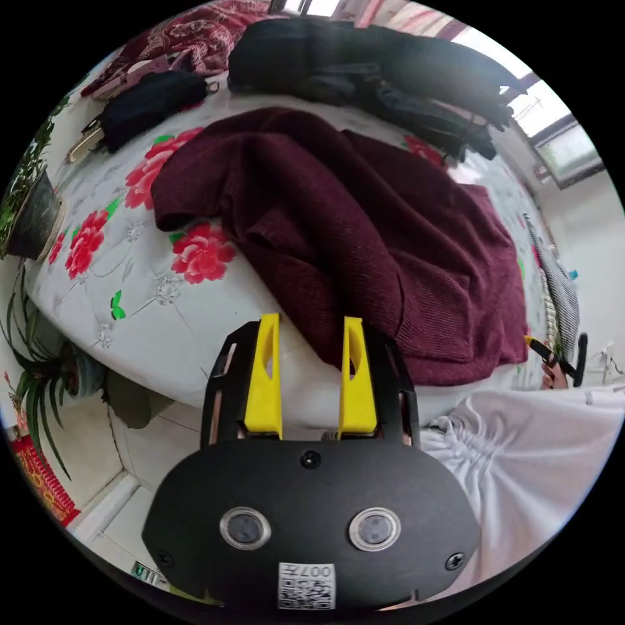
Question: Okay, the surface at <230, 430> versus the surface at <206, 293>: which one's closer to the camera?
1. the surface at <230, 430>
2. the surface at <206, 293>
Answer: 1.

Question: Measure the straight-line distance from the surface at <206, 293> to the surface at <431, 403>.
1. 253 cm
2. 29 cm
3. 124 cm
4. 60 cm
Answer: 2.

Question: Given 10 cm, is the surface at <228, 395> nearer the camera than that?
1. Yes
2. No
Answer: 1.

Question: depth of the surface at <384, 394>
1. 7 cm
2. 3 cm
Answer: 1.

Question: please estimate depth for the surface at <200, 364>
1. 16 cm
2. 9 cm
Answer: 1.

